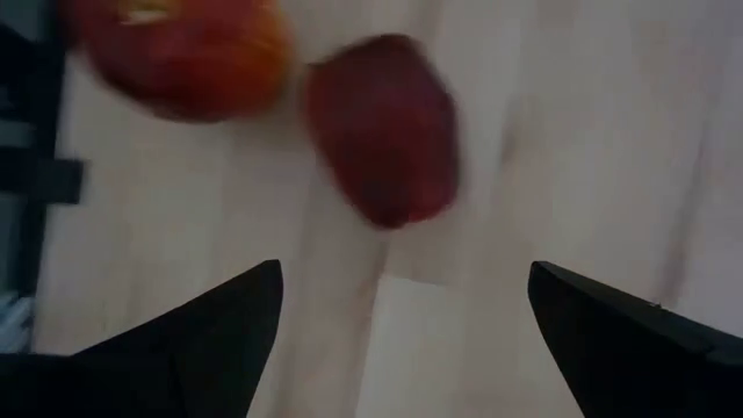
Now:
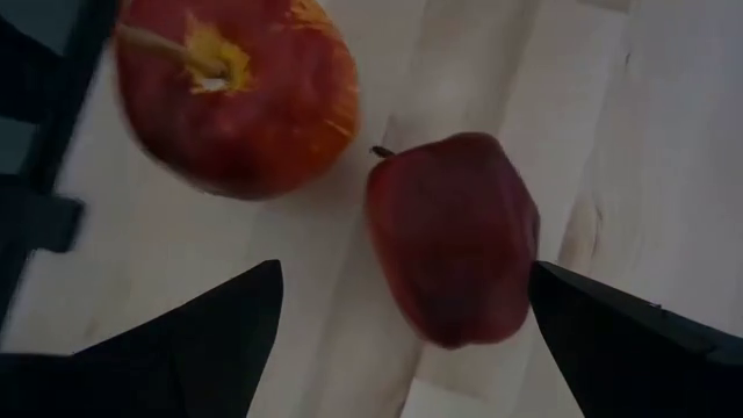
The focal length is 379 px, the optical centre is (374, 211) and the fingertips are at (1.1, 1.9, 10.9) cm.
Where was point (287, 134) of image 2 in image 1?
[214, 51]
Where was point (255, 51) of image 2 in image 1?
out of view
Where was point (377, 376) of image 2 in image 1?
[350, 277]
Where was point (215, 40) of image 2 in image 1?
out of view
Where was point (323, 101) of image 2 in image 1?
[240, 18]
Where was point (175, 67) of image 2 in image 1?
[113, 5]
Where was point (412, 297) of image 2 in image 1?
[351, 186]
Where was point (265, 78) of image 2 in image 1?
[185, 3]
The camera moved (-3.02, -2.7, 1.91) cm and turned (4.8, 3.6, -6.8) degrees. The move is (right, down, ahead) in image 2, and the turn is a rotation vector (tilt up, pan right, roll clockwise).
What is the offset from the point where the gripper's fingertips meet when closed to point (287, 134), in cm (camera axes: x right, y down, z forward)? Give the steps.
In image 1: (214, 51)
Lens distortion: small
Without the rotation = (214, 51) rotated by (-4.8, -3.6, 6.8) degrees = (209, 65)
Disparity in x = 209 - 287 = -78 px
Pixels from centre = 209 - 374 = -165 px
Depth = (focal length * move right - pixels from centre * move ahead) / disparity = (379 * (-3.02) - (-165) * 1.91) / (-78) = (-1144.58 - (-315.15)) / (-78) = -829.43 / (-78) = 10.6 cm
Right of the camera = (x - centre x) * depth / focal length = (287 - 374) * 10.6 / 379 = -2.4 cm
Down from the camera = (y - centre y) * depth / focal length = (134 - 211) * 10.6 / 379 = -2.2 cm
Offset = (right, down, depth) - fingertips = (-2.4, -2.2, 10.6) - (1.1, 1.9, 10.9) = (-3.5, -4.1, -0.3) cm
Between the fingers? no
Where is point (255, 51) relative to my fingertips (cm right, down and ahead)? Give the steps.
In image 1: out of view, so can't triangulate
Estimated depth ~ 10.0 cm
Right of the camera = (x - centre x) * depth / focal length = (255 - 374) * 10.0 / 379 = -3.1 cm
Down from the camera = (y - centre y) * depth / focal length = (51 - 211) * 10.0 / 379 = -4.2 cm
Offset = (right, down, depth) - fingertips = (-3.1, -4.2, 10.0) - (1.1, 1.9, 10.9) = (-4.2, -6.1, -0.9) cm
Between the fingers? no
